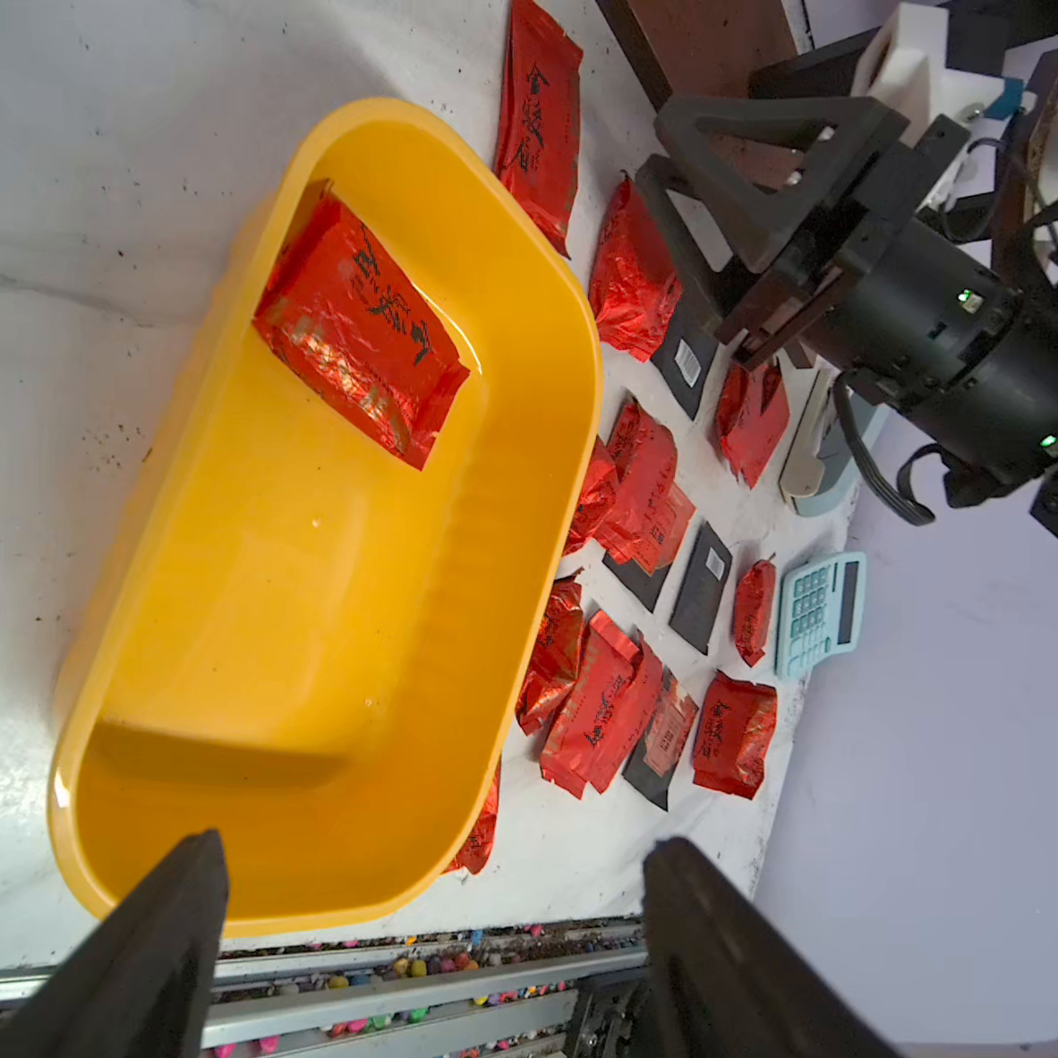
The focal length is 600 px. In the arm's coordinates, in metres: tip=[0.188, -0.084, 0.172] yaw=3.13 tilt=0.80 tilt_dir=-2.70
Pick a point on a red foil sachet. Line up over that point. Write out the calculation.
Red foil sachet: at (556, 658)
Spot straight below the gripper: (135, 633)
Gap right in the picture ≈ 0.202 m
Gap up in the picture ≈ -0.051 m
Picture right, in the arm's axes = (cos(yaw), sin(yaw)) = (cos(3.13), sin(3.13)) = (-1.000, 0.012)
Picture up, in the arm's axes = (-sin(yaw), cos(yaw)) = (-0.012, -1.000)
Move = gap right × picture right + gap up × picture up = 0.202 × (-1.000, 0.012) + (-0.051) × (-0.012, -1.000) = (-0.201, 0.053) m
Goal = tip + move = (0.188, -0.084) + (-0.201, 0.053) = (-0.013, -0.031) m
Length of the move = √((-0.201)² + 0.053²) = 0.208 m
Already lined up (within 0.02 m)? 0.208 ≥ 0.02, so no
